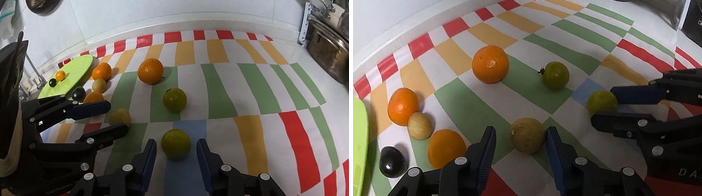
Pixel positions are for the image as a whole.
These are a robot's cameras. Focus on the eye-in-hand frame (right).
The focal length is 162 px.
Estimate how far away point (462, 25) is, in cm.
27.7
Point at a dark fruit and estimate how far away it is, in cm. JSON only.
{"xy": [392, 161], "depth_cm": 9.7}
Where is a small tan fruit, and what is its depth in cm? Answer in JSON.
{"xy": [420, 125], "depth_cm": 12.4}
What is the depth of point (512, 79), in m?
0.18
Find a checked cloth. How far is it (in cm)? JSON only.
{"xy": [475, 111], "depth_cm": 15.5}
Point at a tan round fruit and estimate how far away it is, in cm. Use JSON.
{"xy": [528, 138], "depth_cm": 11.1}
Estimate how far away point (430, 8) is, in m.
0.24
